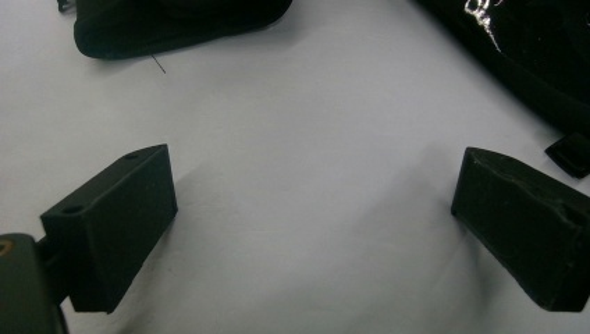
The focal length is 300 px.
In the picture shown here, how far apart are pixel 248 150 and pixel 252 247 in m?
0.034

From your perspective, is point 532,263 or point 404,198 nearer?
point 532,263

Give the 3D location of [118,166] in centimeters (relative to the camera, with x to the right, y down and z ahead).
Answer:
(-4.4, 0.0, 7.6)

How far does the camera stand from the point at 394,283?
0.091m

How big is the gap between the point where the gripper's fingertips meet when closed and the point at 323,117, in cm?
1.7

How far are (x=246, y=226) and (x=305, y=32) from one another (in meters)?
0.088

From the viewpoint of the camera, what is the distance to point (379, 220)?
0.325 feet

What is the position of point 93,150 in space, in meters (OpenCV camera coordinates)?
(-0.072, -0.006, 0.107)

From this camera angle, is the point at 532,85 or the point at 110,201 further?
the point at 532,85

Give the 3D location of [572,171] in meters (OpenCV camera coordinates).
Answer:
(0.100, 0.002, 0.108)

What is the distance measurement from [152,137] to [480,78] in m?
0.132

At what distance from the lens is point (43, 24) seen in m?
0.130

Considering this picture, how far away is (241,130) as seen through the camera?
112 mm

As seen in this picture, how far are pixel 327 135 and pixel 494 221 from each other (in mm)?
59

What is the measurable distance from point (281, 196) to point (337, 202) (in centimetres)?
1.9

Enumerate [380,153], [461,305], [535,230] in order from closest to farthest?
1. [535,230]
2. [461,305]
3. [380,153]

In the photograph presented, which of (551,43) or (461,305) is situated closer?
(461,305)

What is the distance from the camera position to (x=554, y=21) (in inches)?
4.91

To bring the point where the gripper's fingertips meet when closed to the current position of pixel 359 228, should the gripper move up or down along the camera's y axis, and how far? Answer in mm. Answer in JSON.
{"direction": "down", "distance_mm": 25}

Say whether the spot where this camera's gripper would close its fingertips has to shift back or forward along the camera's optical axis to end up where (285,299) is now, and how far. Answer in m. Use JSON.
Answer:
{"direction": "back", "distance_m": 0.019}

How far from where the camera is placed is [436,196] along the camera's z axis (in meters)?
0.103

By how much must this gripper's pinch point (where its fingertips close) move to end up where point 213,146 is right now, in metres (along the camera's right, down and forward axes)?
(-0.034, -0.003, 0.001)

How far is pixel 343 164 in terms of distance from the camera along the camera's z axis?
0.107 m

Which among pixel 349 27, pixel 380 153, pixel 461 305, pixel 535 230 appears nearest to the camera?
pixel 535 230

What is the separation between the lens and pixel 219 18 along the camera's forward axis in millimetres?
126

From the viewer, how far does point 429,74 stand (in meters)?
0.125

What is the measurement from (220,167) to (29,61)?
94 mm
